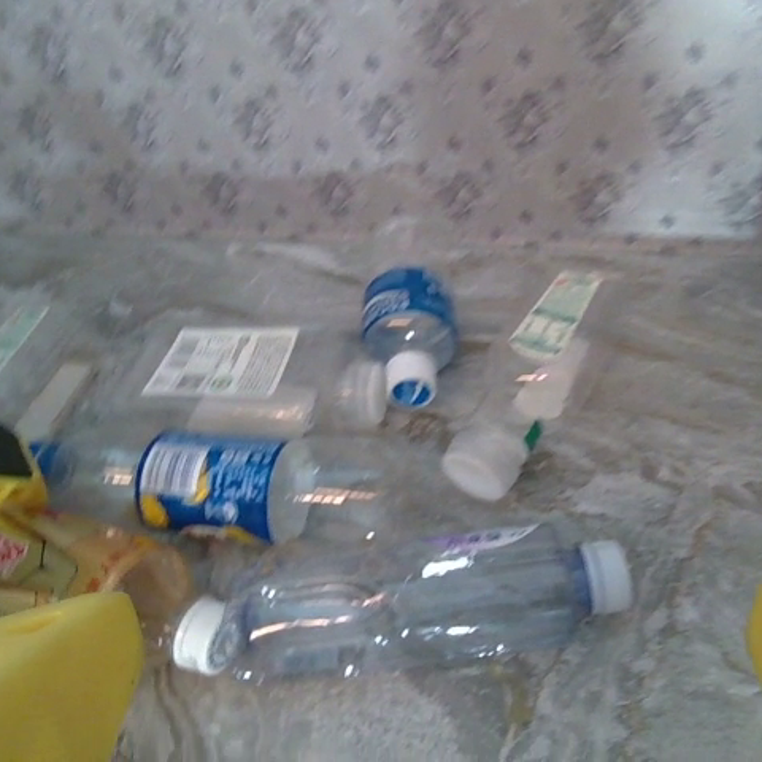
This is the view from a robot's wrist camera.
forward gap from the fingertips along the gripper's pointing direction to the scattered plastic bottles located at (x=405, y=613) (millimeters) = 165
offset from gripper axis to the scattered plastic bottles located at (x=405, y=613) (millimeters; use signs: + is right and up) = (-16, -169)
